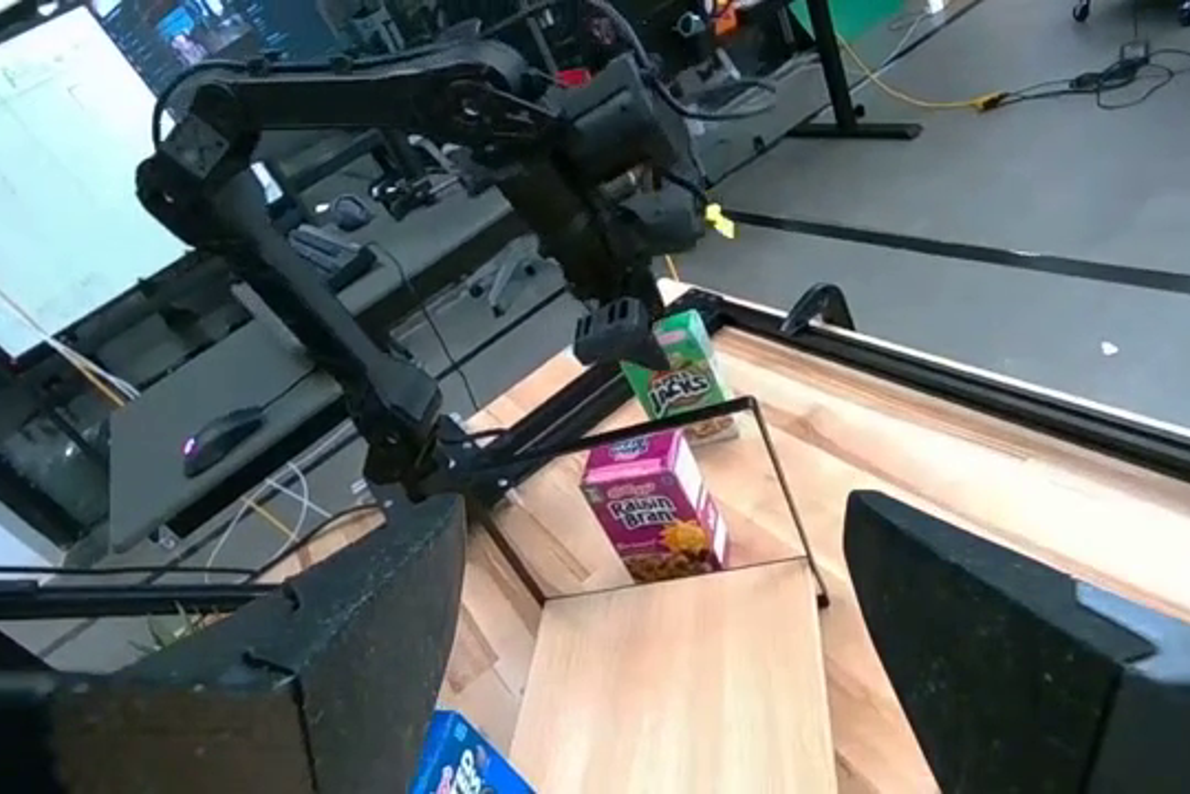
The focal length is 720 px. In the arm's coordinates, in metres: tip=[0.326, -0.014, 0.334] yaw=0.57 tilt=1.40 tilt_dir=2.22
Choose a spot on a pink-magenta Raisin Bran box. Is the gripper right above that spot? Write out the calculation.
Pink-magenta Raisin Bran box: at (642, 484)
Where the gripper would land: below the picture
Error right in the picture ~ -0.085 m
Error up in the picture ~ 0.309 m
Picture right, in the arm's axes = (cos(yaw), sin(yaw)) = (cos(0.57), sin(0.57)) = (0.842, 0.540)
Picture up, in the arm's axes = (-sin(yaw), cos(yaw)) = (-0.540, 0.842)
Move = error right * picture right + error up * picture up = -0.085 * (0.842, 0.540) + 0.309 * (-0.540, 0.842) = (-0.238, 0.214) m
Target = tip + move = (0.326, -0.014) + (-0.238, 0.214) = (0.088, 0.200) m
Length of the move = sqrt((-0.238)**2 + 0.214**2) = 0.320 m
Lined up (within 0.02 m)? 0.320 >= 0.02, so no
